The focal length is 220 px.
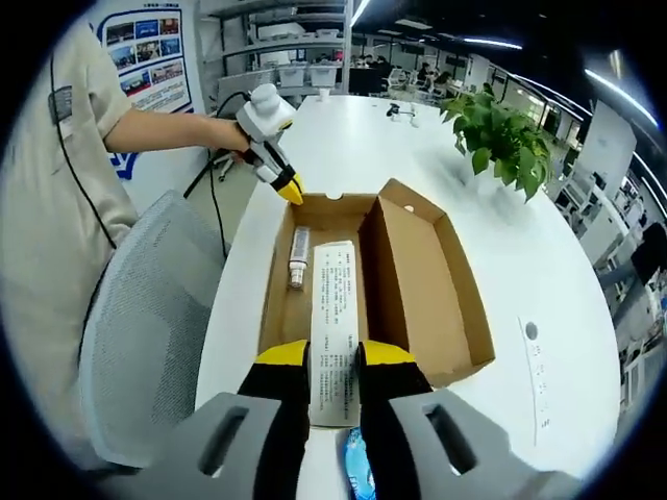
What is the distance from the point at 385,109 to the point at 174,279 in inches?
51.58

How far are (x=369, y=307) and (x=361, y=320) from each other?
2.5cm

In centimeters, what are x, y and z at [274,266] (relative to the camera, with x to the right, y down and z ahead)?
(-7.6, 2.5, 27.0)

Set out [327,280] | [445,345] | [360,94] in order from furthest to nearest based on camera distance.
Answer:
[360,94] → [445,345] → [327,280]

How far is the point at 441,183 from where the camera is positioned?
0.571m

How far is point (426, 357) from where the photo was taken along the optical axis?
0.211 metres

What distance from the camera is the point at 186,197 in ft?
5.693

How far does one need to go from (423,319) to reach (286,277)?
0.208 m

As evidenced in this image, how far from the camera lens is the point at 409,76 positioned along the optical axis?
4425mm

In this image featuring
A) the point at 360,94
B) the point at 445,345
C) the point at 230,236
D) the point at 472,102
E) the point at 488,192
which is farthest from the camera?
the point at 360,94

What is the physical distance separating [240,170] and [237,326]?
6.951 ft

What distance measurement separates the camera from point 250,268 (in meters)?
0.372

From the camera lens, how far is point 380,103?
1.212m

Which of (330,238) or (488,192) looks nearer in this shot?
(330,238)

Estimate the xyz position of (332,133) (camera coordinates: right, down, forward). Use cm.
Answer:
(-0.6, -43.7, 77.5)

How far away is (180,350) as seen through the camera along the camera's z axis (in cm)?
25.8

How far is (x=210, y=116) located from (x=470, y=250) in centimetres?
246.4

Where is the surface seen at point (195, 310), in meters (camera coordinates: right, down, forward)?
(-0.239, 0.112, 0.312)

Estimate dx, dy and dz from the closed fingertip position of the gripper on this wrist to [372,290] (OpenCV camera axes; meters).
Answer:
(0.050, 0.015, 0.215)

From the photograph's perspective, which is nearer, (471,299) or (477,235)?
(471,299)

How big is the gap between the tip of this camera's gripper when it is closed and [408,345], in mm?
118

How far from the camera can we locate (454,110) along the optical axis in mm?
466

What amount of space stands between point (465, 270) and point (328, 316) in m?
0.308

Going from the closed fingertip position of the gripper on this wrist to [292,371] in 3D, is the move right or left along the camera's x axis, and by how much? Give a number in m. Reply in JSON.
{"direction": "left", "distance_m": 0.029}

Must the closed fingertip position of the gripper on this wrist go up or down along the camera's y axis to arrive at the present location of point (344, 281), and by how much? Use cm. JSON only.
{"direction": "up", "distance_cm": 3.4}

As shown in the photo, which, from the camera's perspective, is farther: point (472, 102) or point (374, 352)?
point (472, 102)

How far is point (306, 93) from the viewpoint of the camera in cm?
183.2
